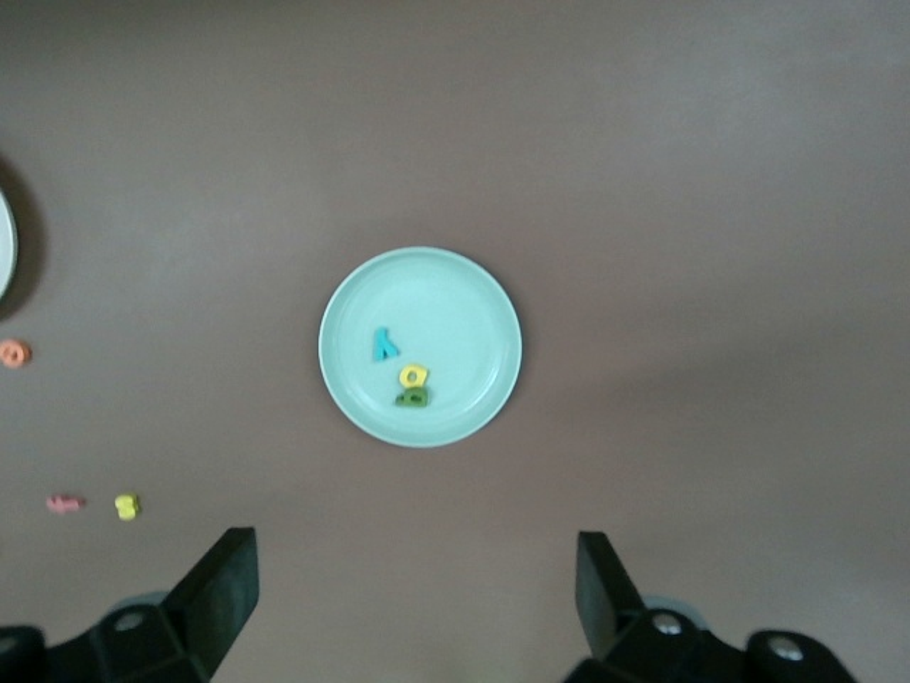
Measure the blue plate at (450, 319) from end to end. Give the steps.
Real size ≈ 19.8 cm
Edge pixels: (319, 347), (521, 347)
Size in the image = 521 − 319 = 202 px
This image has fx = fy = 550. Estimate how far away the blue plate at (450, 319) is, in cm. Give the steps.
Distance = focal length × real size ÷ size in the image = 550 × 19.8 ÷ 202 = 53.9 cm
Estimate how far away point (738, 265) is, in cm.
55.0
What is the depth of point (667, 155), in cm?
53.1
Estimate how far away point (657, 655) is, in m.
0.096
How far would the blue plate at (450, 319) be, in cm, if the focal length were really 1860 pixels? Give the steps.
Distance = focal length × real size ÷ size in the image = 1860 × 19.8 ÷ 202 = 182.3 cm
